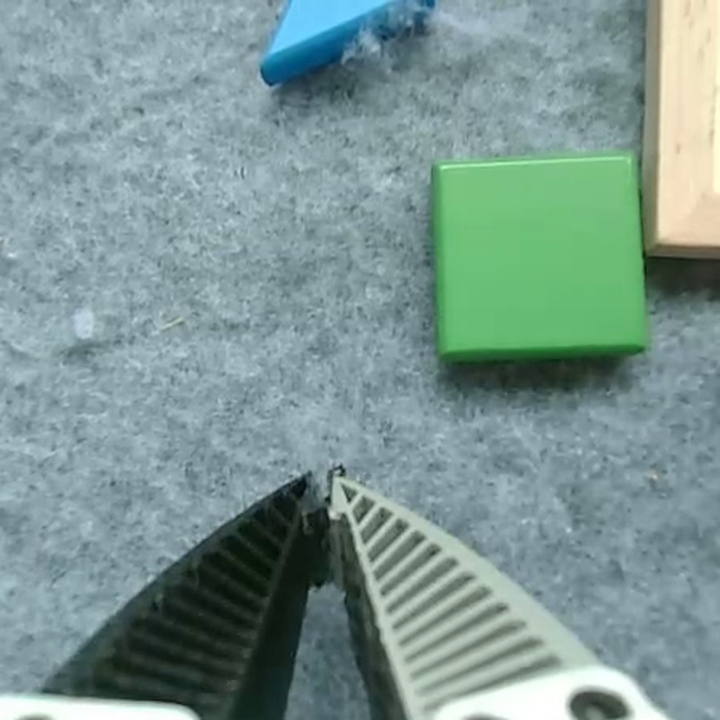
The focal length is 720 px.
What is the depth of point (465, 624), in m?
0.089
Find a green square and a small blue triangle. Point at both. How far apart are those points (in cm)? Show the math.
Green square: pixel (541, 255), depth: about 12.4 cm
Small blue triangle: pixel (326, 29), depth: about 13.0 cm
Offset in the image plane: about 5.6 cm
Depth offset = 13.0 - 12.4 = 0.6 cm
Total distance = sqrt(offset in the image plane^2 + depth offset^2) = sqrt(5.6^2 + 0.6^2) = 5.6 cm
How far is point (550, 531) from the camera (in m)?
0.131
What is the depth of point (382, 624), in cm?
9.1
